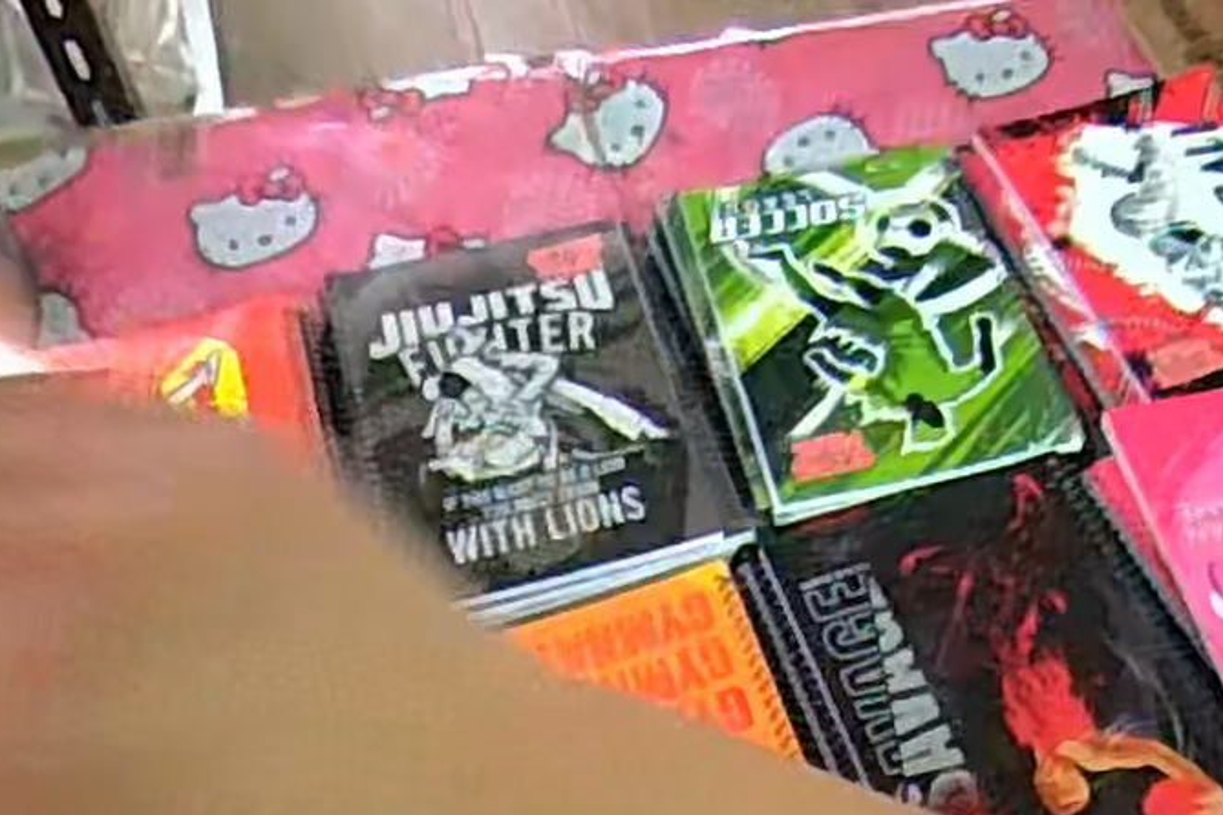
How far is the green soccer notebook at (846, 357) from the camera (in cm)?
67.8
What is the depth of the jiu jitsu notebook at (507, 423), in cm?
64.3
